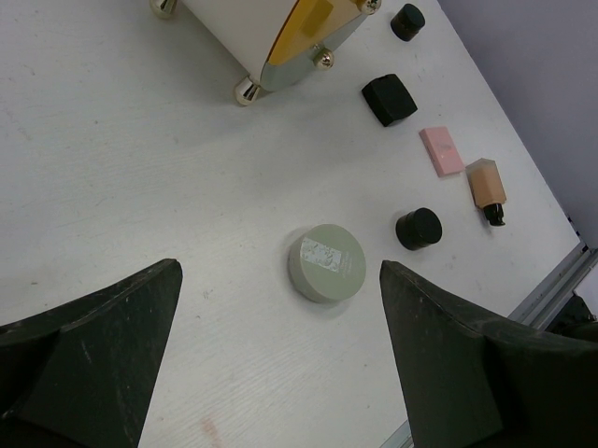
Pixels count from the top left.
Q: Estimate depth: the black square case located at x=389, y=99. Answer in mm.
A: 492
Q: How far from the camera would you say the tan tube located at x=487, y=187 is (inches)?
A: 20.6
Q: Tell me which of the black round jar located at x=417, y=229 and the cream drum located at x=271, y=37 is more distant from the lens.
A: black round jar
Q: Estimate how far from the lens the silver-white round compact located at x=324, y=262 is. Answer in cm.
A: 35.1
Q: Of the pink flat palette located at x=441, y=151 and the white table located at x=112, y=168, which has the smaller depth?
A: white table
